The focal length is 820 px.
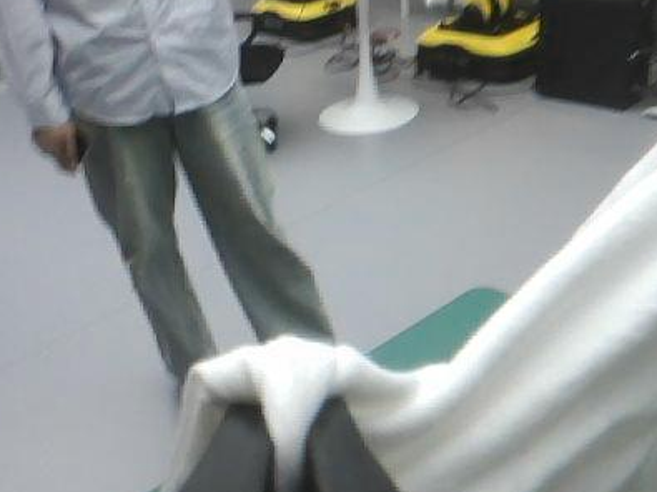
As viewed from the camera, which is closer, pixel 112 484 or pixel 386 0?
pixel 112 484

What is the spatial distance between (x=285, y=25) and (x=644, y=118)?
1.61m

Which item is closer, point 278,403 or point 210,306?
point 278,403

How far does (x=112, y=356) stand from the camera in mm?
2311

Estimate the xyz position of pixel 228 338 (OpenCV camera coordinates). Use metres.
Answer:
(-0.281, 0.261, 2.304)

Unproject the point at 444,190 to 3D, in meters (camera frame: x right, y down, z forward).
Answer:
(0.404, -0.194, 2.882)

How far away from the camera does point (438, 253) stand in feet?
8.31

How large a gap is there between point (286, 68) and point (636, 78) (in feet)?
5.47

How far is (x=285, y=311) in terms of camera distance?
5.929ft

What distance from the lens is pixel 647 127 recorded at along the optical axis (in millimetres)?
3170

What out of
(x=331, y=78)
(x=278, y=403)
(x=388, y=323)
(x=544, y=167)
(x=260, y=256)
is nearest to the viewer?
(x=278, y=403)

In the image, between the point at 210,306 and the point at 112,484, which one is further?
the point at 210,306

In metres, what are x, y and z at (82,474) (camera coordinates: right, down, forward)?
(-0.582, 0.541, 1.931)

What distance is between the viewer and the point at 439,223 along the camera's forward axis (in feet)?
8.79

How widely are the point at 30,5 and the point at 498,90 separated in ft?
8.59

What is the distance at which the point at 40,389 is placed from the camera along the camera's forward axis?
7.264 feet

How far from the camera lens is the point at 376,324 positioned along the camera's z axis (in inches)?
88.24

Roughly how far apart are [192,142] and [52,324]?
1166mm

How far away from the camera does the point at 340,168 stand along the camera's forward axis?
10.168ft

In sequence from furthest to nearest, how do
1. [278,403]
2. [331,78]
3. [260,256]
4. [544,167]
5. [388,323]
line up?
[331,78] > [544,167] > [388,323] > [260,256] > [278,403]

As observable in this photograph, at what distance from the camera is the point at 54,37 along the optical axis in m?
1.40

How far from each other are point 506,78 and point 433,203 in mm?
1116

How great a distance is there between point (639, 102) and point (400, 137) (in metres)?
0.98
